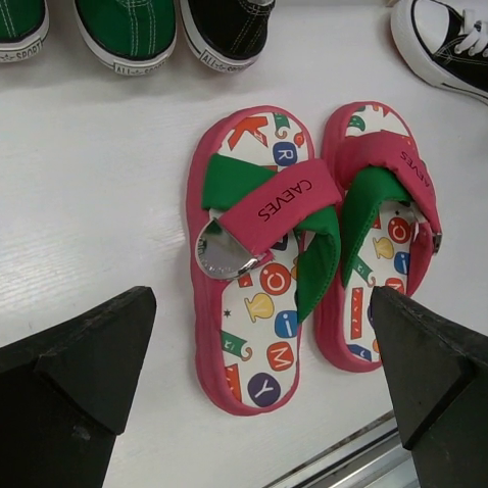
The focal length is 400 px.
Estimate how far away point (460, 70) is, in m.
0.439
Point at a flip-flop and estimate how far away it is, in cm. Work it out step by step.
Location: (257, 285)
Edge pixels: (263, 106), (263, 411)
Span in the image = 411 − 106 = 305 px
Physical span ≈ 24.6 cm
Distance from the camera = focal length × physical span ÷ span in the image = 400 × 24.6 ÷ 305 = 32.3 cm
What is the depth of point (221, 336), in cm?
29.8
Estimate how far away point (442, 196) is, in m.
0.447
